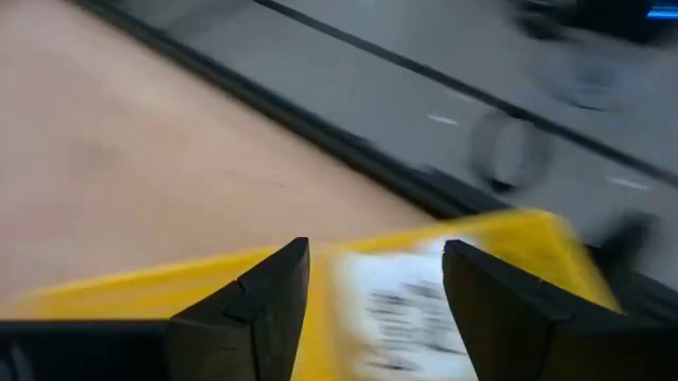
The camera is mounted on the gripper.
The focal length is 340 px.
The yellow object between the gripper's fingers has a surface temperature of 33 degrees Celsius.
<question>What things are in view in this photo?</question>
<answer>There are two black gripper fingers, a yellow object with a white patch, a pale tan surface, a black bar, and a grey surface with a dark ring on it.</answer>
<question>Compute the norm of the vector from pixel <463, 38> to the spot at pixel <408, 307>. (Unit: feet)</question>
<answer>6.1 feet</answer>
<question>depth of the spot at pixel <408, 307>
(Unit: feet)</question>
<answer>0.6 feet</answer>
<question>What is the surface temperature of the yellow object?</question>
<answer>The yellow object's surface temperature is 33 degrees Celsius.</answer>
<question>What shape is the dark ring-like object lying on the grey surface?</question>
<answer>Round</answer>
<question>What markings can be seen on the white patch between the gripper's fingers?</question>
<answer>It has blurry dark marks that look like lines of print.</answer>
